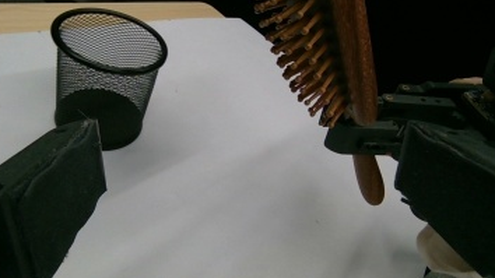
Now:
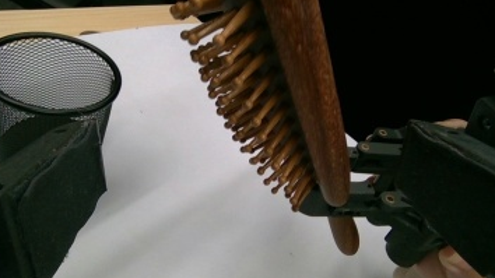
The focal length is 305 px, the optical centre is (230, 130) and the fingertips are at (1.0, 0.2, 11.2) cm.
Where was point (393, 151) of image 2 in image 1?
[415, 101]
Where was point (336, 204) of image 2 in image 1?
[365, 123]
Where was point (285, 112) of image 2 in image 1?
[329, 46]
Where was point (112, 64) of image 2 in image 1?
[159, 38]
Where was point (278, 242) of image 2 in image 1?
[306, 208]
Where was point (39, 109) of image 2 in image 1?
[103, 66]
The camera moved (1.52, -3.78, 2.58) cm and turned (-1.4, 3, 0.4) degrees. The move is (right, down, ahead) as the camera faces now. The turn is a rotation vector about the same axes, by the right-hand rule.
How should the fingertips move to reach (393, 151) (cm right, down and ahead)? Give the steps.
Match in image 1: (415, 101)
Lens distortion: small
Without the rotation = (415, 101) rotated by (1.4, -3, -0.4) degrees = (394, 93)
Disparity in y = 93 - 151 = -58 px
Pixels from centre = 93 - 130 = -37 px
Depth = (focal length * move down - pixels from centre * move ahead) / disparity = (305 * (-3.78) - (-37) * 2.58) / (-58) = (-1152.9 - (-95.46)) / (-58) = -1057.44 / (-58) = 18.2 cm
Right of the camera = (x - centre x) * depth / focal length = (393 - 230) * 18.2 / 305 = 9.7 cm
Down from the camera = (y - centre y) * depth / focal length = (151 - 130) * 18.2 / 305 = 1.3 cm
Offset = (right, down, depth) - fingertips = (9.7, 1.3, 18.2) - (1.0, 0.2, 11.2) = (8.7, 1.1, 7.0) cm
If I closed now, would that point be between the fingertips? no
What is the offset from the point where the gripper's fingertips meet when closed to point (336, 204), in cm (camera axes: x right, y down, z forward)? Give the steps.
Match in image 1: (365, 123)
Lens distortion: small
Without the rotation = (365, 123) rotated by (1.4, -3, -0.4) degrees = (346, 115)
Disparity in y = 115 - 204 = -89 px
Pixels from centre = 115 - 130 = -15 px
Depth = (focal length * move down - pixels from centre * move ahead) / disparity = (305 * (-3.78) - (-15) * 2.58) / (-89) = (-1152.9 - (-38.7)) / (-89) = -1114.2 / (-89) = 12.5 cm
Right of the camera = (x - centre x) * depth / focal length = (336 - 230) * 12.5 / 305 = 4.3 cm
Down from the camera = (y - centre y) * depth / focal length = (204 - 130) * 12.5 / 305 = 3.0 cm
Offset = (right, down, depth) - fingertips = (4.3, 3.0, 12.5) - (1.0, 0.2, 11.2) = (3.3, 2.8, 1.3) cm
If I closed now, would that point be between the fingertips? no
